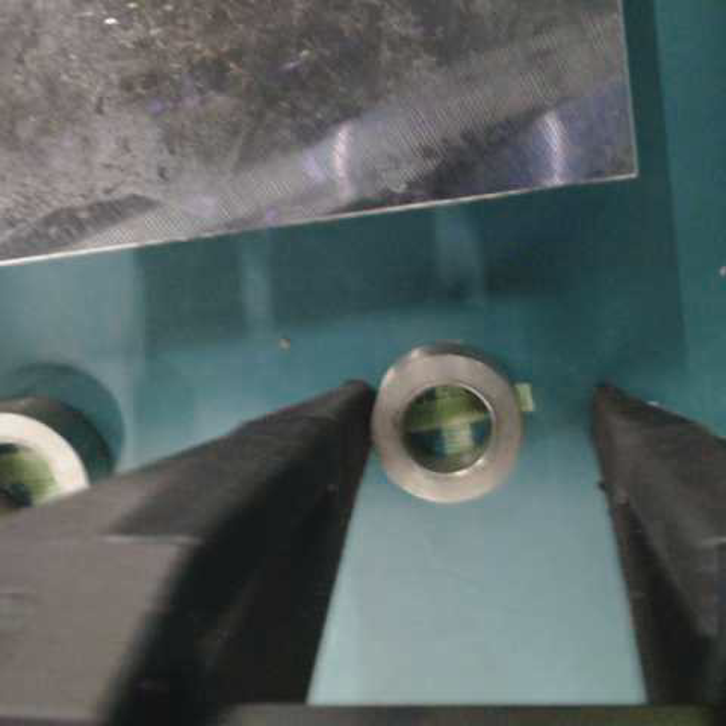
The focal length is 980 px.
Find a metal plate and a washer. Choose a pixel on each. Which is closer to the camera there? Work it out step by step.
Metal plate: at (176, 120), depth ≈ 13.2 cm
Washer: at (445, 363), depth ≈ 16.2 cm
Comparison: 13.2 < 16.2
Closer: metal plate
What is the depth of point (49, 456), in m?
0.160
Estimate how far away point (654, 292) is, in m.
0.165
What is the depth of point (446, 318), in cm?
16.4
